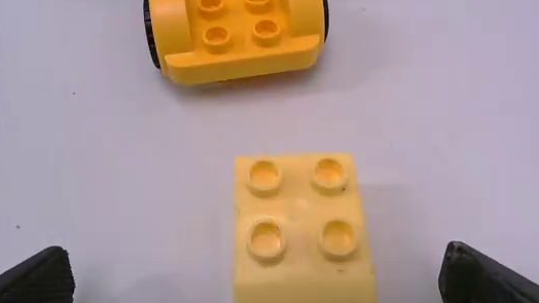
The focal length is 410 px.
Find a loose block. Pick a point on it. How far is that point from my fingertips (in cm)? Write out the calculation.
Where the fingertips would meet: pixel (255, 268), depth ≈ 9.5 cm
Loose block: pixel (303, 281), depth ≈ 8.6 cm
Forward = object depth − fingertip depth = 8.6 − 9.5 = -0.9 cm
Right of the fingertips ≈ 1.0 cm
Down from the fingertips ≈ 0.0 cm
Distance = √(forward² + right² + down²) = √((-0.9)² + 1.0² + 0.0²) = 1.3 cm
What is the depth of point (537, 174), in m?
0.127
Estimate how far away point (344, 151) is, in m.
0.133
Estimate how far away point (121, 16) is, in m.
0.174
